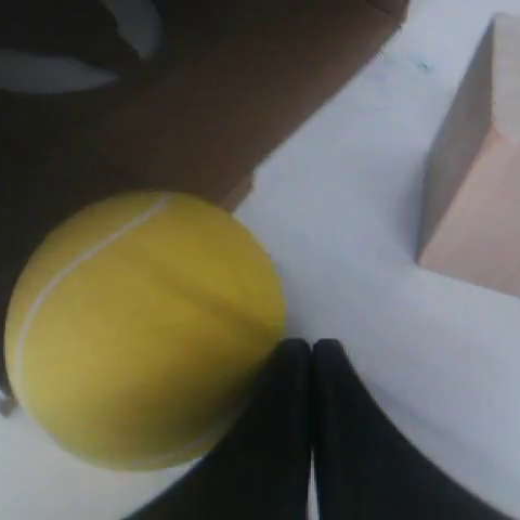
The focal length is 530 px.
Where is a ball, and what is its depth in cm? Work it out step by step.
Pixel: (147, 313)
Edges: (69, 451), (208, 204)
Apparent span = √((208 - 69)² + (451 - 204)²) = 283 px
Actual span ≈ 5.4 cm
Depth = focal length × actual span / apparent span = 530 × 5.4 / 283 = 10.1 cm
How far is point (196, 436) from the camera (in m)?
0.10
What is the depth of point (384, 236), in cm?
18.6
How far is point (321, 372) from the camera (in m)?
0.10
